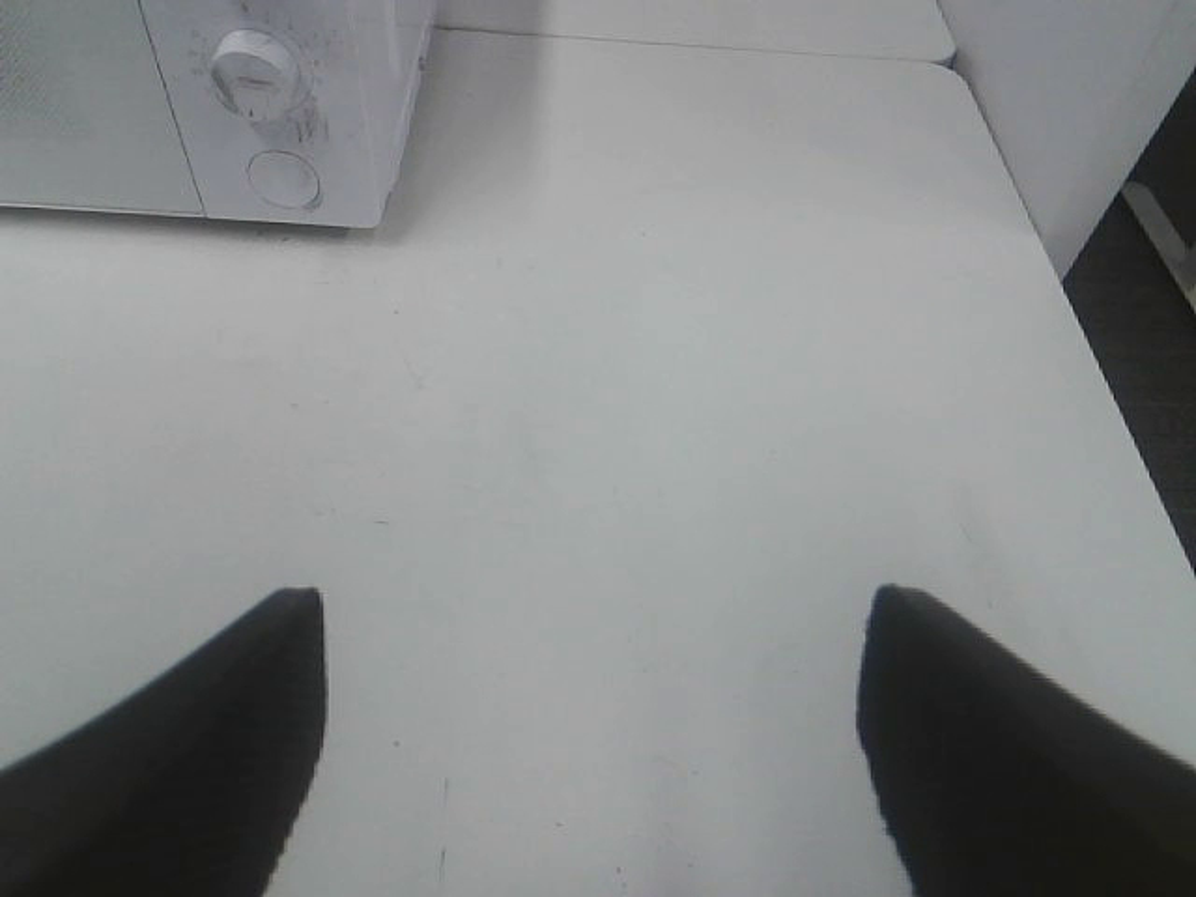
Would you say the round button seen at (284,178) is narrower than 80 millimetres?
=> yes
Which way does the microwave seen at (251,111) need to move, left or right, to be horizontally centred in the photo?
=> right
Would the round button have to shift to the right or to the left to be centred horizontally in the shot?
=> right
